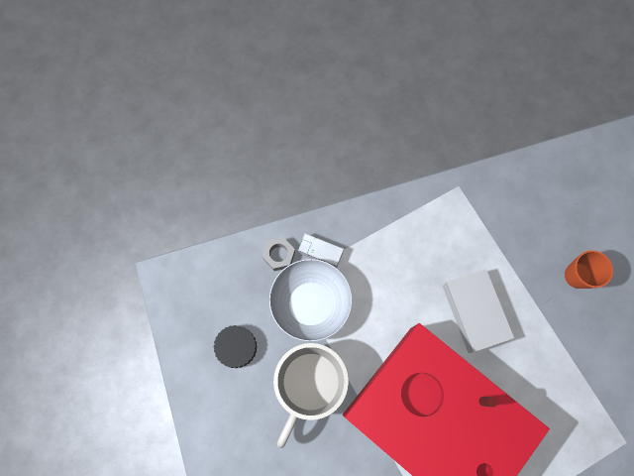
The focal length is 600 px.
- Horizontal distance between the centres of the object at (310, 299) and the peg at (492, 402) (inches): 9 inches
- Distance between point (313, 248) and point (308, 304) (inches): 3 inches
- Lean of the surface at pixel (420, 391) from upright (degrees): 90°
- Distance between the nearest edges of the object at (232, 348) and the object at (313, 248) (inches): 5 inches
